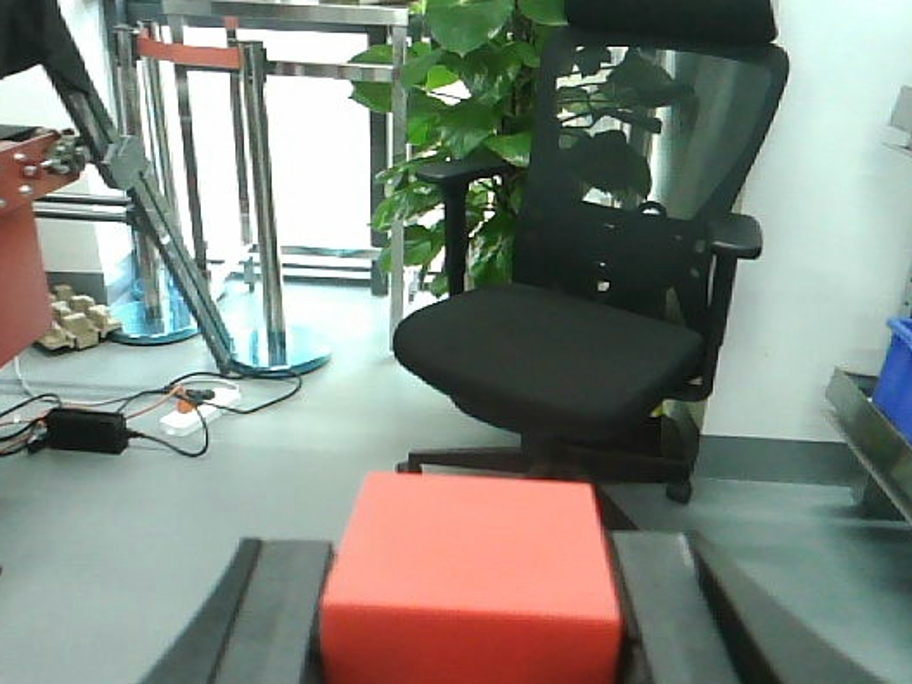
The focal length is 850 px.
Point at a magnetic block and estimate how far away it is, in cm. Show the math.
Pixel: (473, 622)
Opposite edges: (322, 638), (620, 638)
Size in the image = 620 − 322 = 298 px
True size ≈ 2.9 cm
Distance = focal length × true size / size in the image = 850 × 2.9 / 298 = 8.3 cm
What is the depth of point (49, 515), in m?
1.748
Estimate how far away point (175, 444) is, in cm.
201.5
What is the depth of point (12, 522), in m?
1.727
